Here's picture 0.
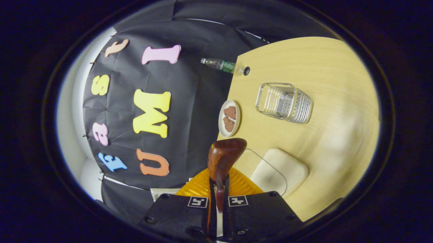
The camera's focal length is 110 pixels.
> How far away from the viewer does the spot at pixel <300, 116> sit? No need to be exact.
19 cm.
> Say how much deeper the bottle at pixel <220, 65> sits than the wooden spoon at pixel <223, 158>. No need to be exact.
37 cm.
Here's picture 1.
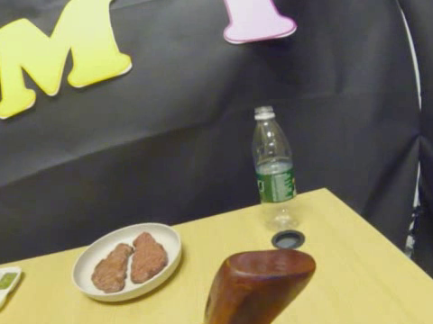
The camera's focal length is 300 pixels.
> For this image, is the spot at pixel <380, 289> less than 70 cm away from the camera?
Yes.
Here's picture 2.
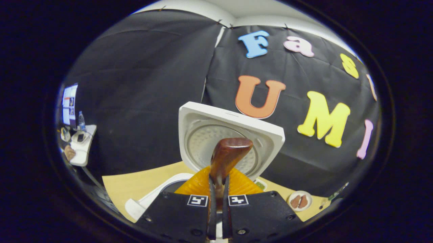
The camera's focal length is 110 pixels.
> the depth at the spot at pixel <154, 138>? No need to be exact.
84 cm.
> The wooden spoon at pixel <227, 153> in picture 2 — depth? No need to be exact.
8 cm.
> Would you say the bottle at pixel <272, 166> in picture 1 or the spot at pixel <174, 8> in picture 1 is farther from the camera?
The spot at pixel <174, 8> in picture 1.
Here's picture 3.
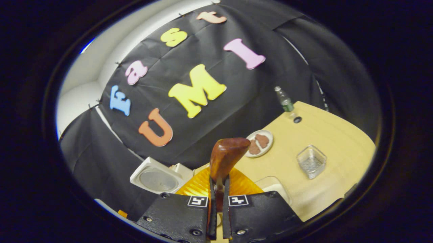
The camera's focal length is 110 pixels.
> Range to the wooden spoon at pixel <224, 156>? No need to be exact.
9 cm.
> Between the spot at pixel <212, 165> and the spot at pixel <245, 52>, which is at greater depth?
The spot at pixel <245, 52>.
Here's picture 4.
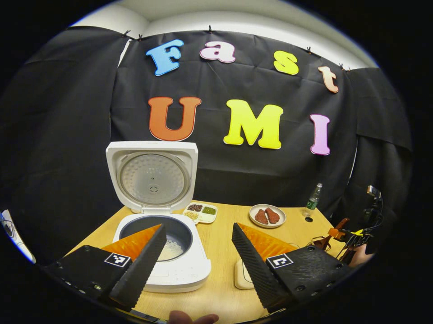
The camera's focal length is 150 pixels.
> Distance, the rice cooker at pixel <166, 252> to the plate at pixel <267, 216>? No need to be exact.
49 cm.
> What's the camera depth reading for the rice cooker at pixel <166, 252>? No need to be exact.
32 cm.
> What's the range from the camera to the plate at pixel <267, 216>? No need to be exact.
62 cm.
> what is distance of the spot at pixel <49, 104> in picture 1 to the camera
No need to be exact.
60 cm.
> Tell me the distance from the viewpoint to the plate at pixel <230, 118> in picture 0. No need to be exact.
59 cm.
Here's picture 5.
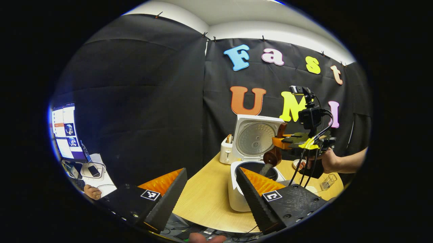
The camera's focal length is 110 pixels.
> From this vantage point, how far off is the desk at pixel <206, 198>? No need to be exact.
35 cm.
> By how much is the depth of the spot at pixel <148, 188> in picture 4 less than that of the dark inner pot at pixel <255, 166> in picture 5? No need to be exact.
10 cm.
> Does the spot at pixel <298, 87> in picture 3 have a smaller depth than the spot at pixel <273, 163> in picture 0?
No.
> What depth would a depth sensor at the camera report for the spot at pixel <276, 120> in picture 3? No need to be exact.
67 cm.
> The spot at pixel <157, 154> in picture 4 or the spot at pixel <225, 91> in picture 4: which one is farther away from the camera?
The spot at pixel <225, 91> in picture 4.
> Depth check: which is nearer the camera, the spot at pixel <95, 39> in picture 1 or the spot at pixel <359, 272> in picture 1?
The spot at pixel <359, 272> in picture 1.
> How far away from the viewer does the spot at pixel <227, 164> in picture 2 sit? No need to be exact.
9 cm.
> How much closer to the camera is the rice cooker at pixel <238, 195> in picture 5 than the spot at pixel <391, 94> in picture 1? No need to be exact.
46 cm.
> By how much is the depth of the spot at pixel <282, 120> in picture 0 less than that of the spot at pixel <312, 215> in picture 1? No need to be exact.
22 cm.
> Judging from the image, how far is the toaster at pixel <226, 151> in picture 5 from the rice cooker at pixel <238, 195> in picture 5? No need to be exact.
42 cm.
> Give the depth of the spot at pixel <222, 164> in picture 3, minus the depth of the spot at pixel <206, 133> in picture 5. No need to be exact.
-92 cm.
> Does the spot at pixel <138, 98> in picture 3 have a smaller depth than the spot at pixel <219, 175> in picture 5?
No.
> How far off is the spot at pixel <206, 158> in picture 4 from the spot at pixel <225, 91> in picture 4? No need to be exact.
45 cm.
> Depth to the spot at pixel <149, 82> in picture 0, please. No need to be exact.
62 cm.
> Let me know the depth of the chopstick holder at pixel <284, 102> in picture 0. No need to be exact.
25 cm.
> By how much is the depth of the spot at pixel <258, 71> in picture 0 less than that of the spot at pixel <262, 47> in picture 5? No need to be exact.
35 cm.
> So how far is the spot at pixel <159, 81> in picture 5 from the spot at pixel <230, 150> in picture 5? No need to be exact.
69 cm.
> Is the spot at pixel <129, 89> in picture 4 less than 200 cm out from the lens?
Yes.
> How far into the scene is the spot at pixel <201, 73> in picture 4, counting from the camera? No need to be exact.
68 cm.
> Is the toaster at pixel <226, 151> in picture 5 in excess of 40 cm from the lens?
Yes.
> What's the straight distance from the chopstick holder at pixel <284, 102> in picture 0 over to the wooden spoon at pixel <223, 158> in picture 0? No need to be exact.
26 cm.
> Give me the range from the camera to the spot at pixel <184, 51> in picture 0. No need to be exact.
58 cm.
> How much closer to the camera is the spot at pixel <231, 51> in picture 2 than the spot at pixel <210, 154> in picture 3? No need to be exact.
26 cm.
